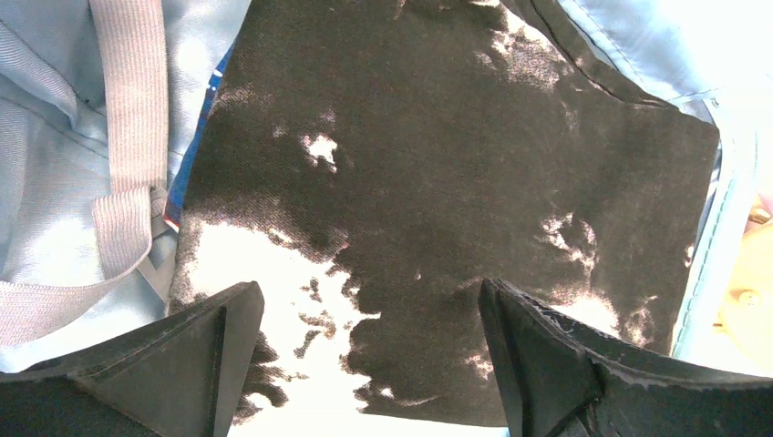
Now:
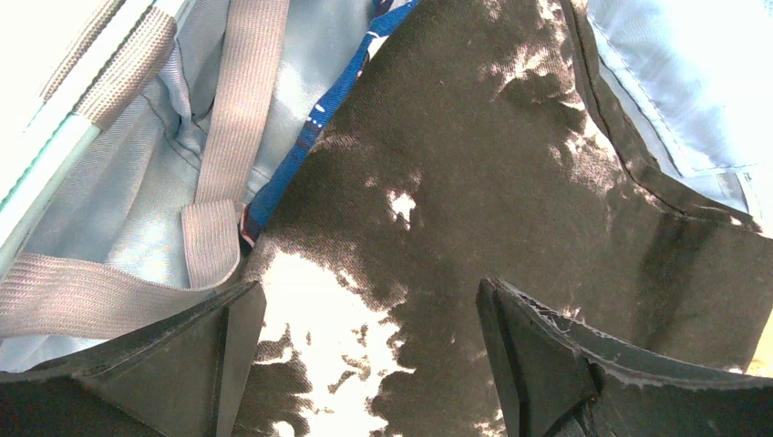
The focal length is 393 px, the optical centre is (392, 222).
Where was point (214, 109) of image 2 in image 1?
[107, 92]
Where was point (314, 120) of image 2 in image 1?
[213, 87]
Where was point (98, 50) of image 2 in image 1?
out of view
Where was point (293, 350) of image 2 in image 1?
hidden
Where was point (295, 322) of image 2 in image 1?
hidden
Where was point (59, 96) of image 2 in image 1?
out of view
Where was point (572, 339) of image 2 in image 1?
on the gripper
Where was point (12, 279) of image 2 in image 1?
out of view
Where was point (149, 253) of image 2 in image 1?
[66, 252]
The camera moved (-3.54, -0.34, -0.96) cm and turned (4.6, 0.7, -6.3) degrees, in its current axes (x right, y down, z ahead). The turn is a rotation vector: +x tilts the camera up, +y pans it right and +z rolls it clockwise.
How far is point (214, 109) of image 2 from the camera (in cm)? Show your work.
Match in image 1: (107, 92)
Lens distortion: small
Corrected for the turn = (107, 92) rotated by (-4.6, -0.7, 6.3) degrees = (121, 95)
Disparity in x = 121 - 214 = -93 px
Pixels from centre = 121 - 392 = -271 px
Depth = (focal length * move right - pixels from centre * move ahead) / disparity = (393 * (-3.54) - (-271) * (-0.96)) / (-93) = (-1391.22 - 260.16) / (-93) = -1651.38 / (-93) = 17.8 cm
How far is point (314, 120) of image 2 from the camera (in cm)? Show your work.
Match in image 1: (213, 87)
Lens distortion: small
Corrected for the turn = (213, 87) rotated by (-4.6, -0.7, 6.3) degrees = (226, 102)
Disparity in x = 226 - 314 = -88 px
Pixels from centre = 226 - 392 = -166 px
Depth = (focal length * move right - pixels from centre * move ahead) / disparity = (393 * (-3.54) - (-166) * (-0.96)) / (-88) = (-1391.22 - 159.36) / (-88) = -1550.58 / (-88) = 17.6 cm
